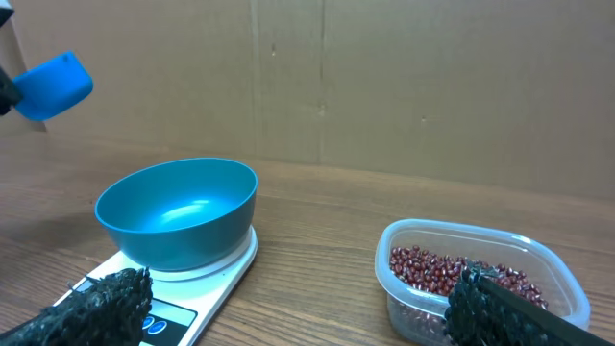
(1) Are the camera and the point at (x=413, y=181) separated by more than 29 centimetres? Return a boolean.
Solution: True
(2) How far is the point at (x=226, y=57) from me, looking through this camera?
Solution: 63.8 centimetres
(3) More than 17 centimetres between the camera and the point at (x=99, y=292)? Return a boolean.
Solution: False
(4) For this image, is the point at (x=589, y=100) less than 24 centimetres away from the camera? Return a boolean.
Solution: False
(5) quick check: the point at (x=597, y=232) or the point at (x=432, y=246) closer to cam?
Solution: The point at (x=432, y=246)
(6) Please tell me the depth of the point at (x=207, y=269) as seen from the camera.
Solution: 32.4 centimetres
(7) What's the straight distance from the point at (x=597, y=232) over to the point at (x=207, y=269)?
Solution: 53.2 centimetres
